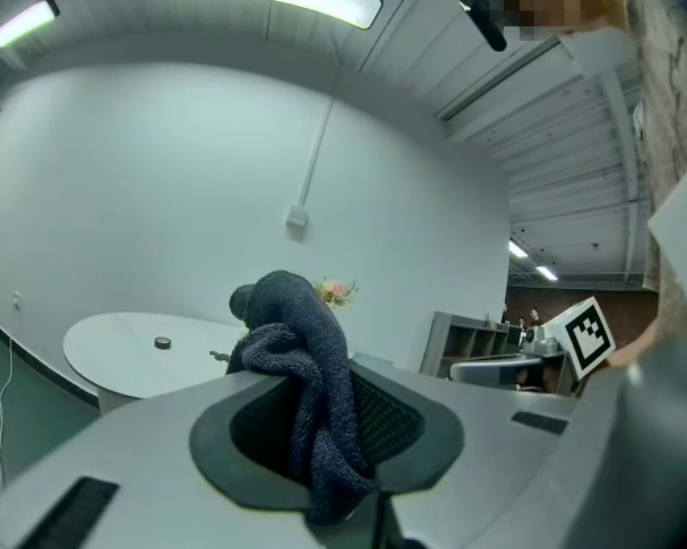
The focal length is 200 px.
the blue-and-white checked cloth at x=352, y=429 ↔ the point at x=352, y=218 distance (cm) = Not found
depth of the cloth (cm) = 9.1
